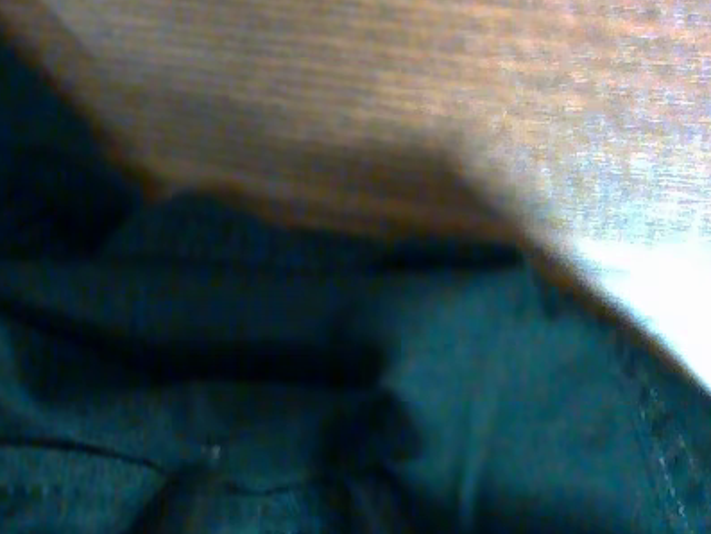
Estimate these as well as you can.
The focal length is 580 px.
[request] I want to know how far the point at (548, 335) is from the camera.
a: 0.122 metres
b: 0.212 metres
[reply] a
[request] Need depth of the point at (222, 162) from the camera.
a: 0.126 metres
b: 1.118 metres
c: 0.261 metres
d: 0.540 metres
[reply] a
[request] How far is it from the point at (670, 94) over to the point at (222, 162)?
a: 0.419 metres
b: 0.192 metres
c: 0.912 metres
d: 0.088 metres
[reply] d
